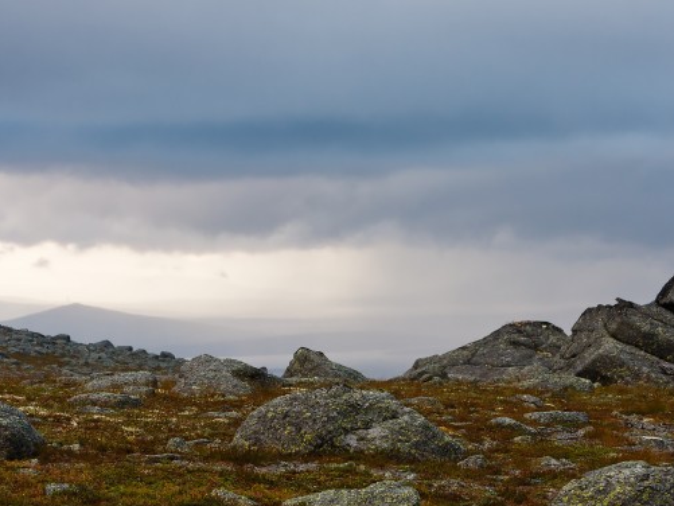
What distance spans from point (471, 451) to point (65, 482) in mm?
16699

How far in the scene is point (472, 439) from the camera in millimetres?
38765

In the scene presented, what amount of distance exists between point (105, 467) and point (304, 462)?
758 cm

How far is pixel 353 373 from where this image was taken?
72.2m

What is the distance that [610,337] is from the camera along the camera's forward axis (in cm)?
6487

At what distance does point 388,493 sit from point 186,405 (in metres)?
26.9

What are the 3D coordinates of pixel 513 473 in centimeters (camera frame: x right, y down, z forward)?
(659, 823, 3149)

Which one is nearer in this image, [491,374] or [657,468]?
[657,468]

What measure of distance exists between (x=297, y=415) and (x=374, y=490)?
36.6ft

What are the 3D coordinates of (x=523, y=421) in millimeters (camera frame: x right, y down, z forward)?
(9697, 8760, 43624)

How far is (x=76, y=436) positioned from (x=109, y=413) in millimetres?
9021

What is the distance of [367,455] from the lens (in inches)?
1292

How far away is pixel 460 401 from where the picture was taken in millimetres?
50602

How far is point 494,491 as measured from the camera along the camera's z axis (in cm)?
2786

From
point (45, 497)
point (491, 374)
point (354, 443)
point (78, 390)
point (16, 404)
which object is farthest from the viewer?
point (491, 374)

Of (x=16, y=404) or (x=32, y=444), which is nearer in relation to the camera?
(x=32, y=444)

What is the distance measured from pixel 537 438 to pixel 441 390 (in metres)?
19.0

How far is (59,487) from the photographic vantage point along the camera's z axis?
24.1m

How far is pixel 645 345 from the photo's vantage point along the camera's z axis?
208ft

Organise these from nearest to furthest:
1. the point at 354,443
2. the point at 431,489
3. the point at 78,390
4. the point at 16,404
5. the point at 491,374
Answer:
the point at 431,489, the point at 354,443, the point at 16,404, the point at 78,390, the point at 491,374

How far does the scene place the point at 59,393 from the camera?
52346 millimetres

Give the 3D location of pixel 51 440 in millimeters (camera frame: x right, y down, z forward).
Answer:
(-10895, 7188, 32981)
